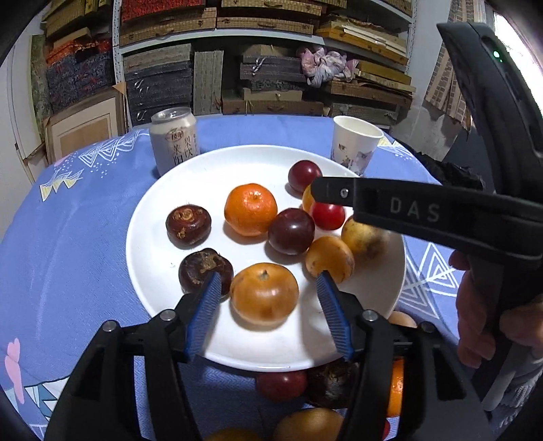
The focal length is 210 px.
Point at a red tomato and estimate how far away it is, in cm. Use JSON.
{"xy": [329, 216], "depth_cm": 16.9}
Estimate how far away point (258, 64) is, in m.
0.902
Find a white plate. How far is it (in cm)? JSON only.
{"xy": [302, 343], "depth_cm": 12.2}
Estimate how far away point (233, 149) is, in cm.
25.4
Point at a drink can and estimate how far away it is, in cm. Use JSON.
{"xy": [172, 130], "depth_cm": 20.9}
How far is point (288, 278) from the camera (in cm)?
12.7
